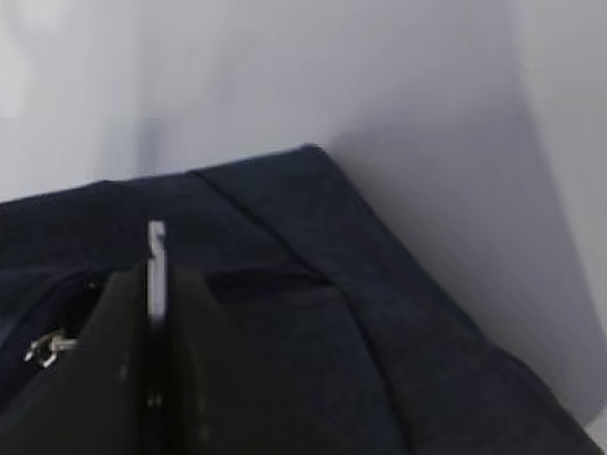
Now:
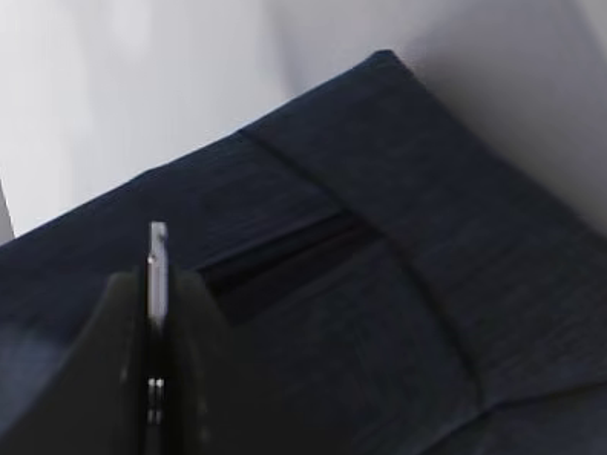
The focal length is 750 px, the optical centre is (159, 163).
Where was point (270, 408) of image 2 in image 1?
on the gripper
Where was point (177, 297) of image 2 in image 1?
on the gripper
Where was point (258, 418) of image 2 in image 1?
on the gripper
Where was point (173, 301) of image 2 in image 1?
on the gripper
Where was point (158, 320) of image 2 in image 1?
on the gripper
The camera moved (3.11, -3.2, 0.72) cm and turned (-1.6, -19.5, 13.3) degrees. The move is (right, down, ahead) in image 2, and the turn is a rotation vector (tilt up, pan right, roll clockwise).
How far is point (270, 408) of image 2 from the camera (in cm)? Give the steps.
Same point in image 1: it moves with the camera, so can't triangulate
Depth ~ 8.0 cm
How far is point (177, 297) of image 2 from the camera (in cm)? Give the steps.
Same point in image 1: it moves with the camera, so can't triangulate
Depth ~ 10.5 cm
